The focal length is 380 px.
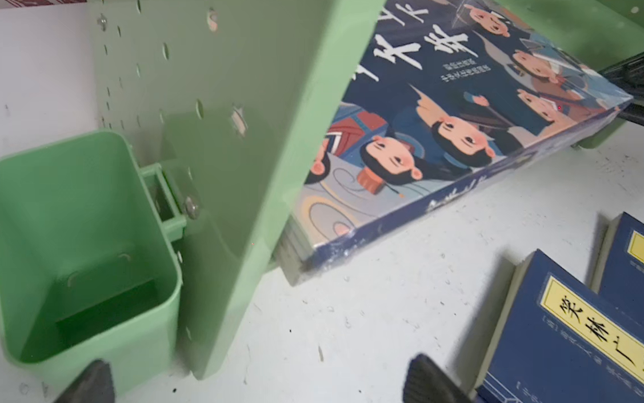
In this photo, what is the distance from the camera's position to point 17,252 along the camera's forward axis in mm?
156

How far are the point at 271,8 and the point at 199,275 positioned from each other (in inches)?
4.76

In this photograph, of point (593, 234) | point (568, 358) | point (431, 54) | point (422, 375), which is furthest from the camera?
point (593, 234)

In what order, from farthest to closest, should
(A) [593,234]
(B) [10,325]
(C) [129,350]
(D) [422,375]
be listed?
1. (A) [593,234]
2. (C) [129,350]
3. (B) [10,325]
4. (D) [422,375]

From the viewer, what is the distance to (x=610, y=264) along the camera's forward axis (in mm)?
390

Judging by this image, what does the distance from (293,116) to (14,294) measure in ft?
0.446

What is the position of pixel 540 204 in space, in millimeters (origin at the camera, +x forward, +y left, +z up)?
(428, -211, 1)

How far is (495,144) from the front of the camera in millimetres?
181

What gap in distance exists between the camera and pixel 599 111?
0.230m

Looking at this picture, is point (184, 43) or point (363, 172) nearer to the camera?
point (184, 43)

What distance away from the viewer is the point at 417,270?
0.329 m

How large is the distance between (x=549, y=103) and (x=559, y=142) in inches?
0.76

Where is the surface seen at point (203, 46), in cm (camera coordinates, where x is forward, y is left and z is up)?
(10.2, 3.4, 4.1)

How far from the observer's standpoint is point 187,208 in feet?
0.484

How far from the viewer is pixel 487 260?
360 millimetres

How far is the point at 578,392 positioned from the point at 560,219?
0.182m

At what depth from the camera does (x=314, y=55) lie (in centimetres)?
7.0

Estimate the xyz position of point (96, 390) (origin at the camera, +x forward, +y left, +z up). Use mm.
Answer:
(84, 51, -39)

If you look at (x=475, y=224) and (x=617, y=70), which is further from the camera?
(x=475, y=224)

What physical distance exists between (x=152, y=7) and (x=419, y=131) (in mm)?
116

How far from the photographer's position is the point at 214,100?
0.106 m

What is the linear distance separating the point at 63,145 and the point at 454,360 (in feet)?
0.901

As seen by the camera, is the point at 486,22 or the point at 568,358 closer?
the point at 486,22
